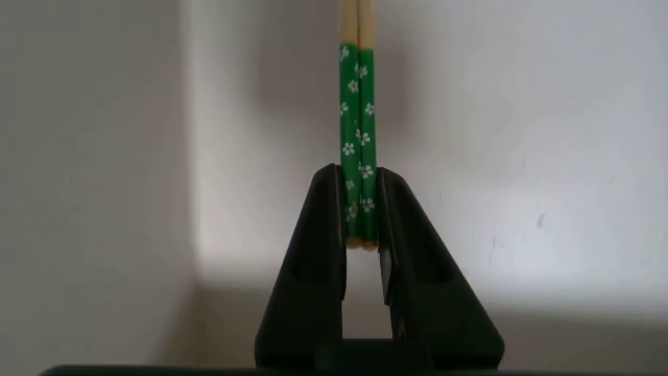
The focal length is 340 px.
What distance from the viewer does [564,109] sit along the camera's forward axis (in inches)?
7.86

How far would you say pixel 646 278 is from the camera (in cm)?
20.9

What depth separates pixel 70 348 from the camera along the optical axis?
0.474ft

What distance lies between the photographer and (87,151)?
14.3cm

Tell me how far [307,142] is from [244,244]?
0.08 meters

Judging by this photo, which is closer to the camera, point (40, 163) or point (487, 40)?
point (40, 163)

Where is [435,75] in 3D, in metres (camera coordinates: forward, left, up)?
(0.204, -0.062, 0.067)

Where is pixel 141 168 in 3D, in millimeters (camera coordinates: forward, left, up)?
(176, 99, 10)

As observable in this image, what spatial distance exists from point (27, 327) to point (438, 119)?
218 millimetres

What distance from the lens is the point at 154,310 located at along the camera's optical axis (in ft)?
0.65

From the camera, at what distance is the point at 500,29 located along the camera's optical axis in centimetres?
19.5

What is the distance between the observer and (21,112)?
11.6cm

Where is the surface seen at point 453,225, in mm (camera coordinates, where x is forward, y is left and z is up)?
(216, -77, -24)

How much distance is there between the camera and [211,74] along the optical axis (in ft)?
0.69

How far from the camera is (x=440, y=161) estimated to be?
212 millimetres

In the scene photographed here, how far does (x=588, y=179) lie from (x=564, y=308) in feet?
0.28

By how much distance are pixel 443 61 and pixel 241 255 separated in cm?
18.1

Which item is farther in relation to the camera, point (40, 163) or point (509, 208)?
point (509, 208)

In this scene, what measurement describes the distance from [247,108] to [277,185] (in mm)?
53

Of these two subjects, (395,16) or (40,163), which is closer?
(40,163)

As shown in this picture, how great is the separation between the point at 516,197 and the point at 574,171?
0.121 ft
